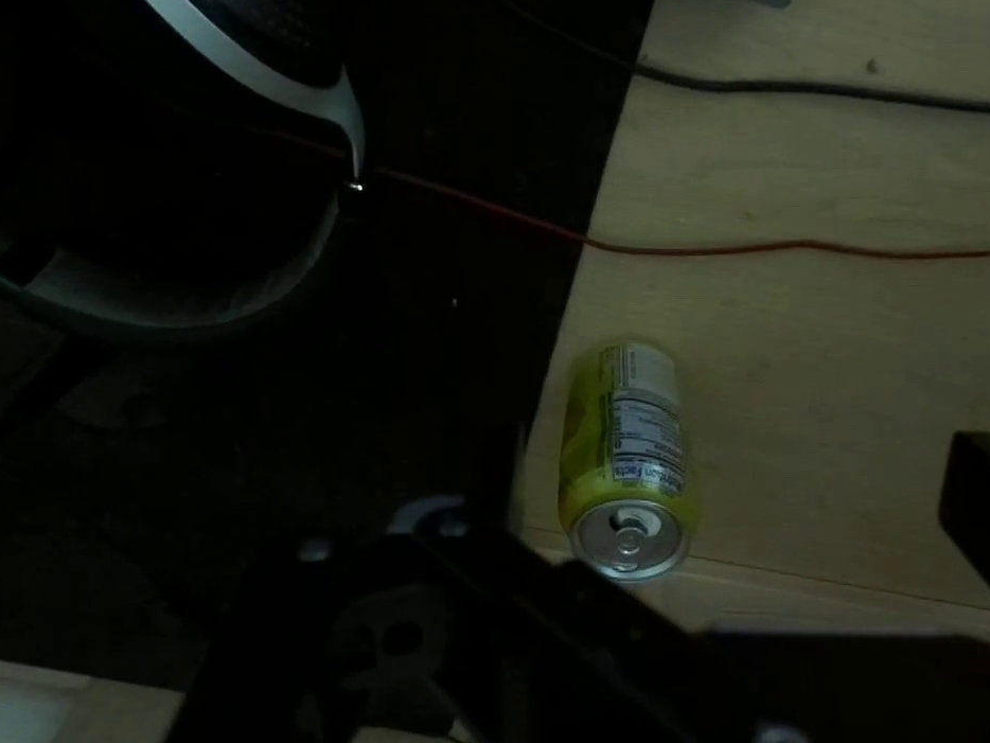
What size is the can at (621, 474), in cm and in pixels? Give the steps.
Physical size: about 12.7 cm
Opposite edges: (602, 346), (638, 583)
Size in the image = sqrt((638 - 602)^2 + (583 - 346)^2) = 240 px
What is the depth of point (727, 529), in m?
0.518
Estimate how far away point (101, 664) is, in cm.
59.2
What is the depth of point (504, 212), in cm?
39.1
